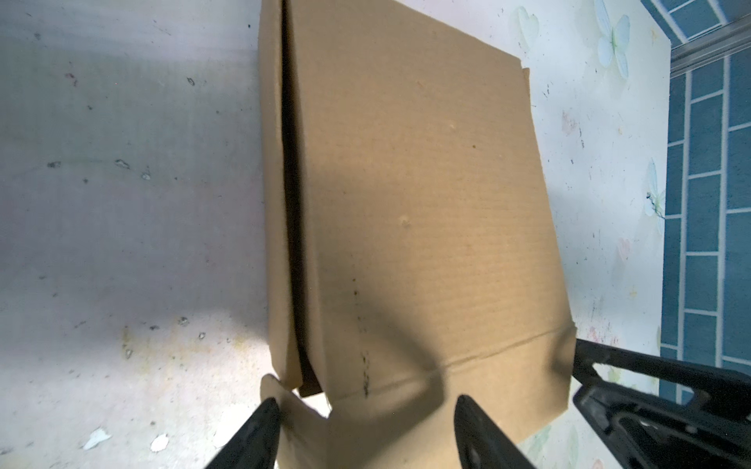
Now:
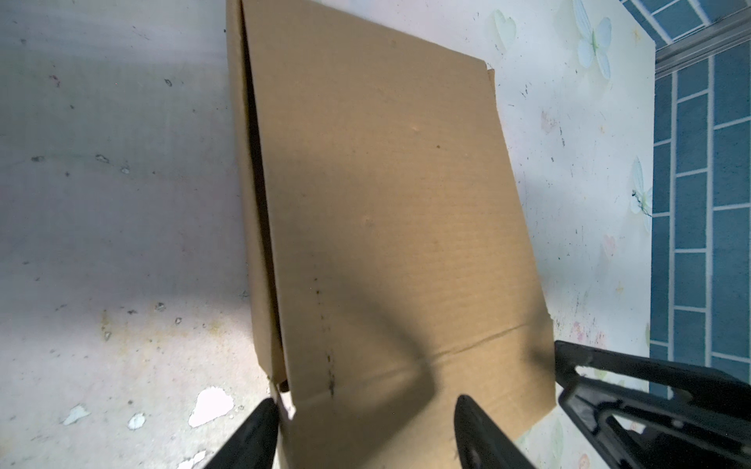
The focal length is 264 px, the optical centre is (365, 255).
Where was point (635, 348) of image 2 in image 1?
[647, 351]
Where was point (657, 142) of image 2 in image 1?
[671, 143]
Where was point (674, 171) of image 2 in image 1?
[686, 173]
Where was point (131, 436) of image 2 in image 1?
[154, 459]
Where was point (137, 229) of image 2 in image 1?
[159, 239]
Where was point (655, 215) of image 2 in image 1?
[667, 217]
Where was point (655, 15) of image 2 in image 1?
[672, 13]
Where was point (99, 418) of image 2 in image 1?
[121, 441]
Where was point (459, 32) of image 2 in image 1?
[483, 29]
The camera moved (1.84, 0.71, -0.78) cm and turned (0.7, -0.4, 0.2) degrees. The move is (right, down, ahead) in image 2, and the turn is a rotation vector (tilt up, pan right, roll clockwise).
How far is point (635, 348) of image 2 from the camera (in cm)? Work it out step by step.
Match in image 1: (647, 351)
Lens distortion: small, but non-square pixels can throw off triangulation
Depth ≈ 41.1 cm
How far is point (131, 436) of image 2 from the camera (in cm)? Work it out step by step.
Match in image 1: (154, 459)
Lens distortion: small, but non-square pixels can throw off triangulation
Depth ≈ 13.0 cm
